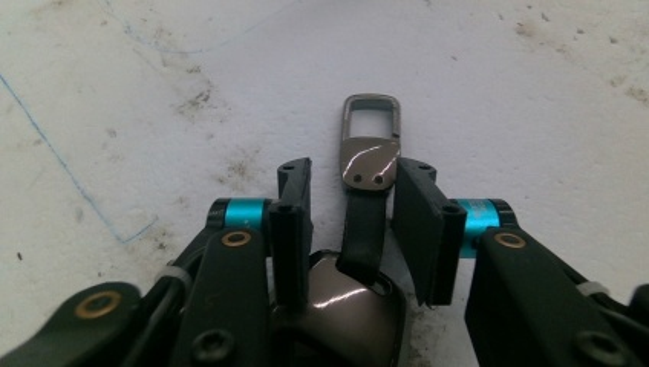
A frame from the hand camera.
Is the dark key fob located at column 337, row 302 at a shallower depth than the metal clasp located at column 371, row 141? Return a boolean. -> true
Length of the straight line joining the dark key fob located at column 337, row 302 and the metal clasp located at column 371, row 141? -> 50 mm
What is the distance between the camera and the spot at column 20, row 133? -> 127 mm
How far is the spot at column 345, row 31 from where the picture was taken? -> 153 mm
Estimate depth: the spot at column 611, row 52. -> 147 mm
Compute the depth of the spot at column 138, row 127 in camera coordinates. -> 128 mm
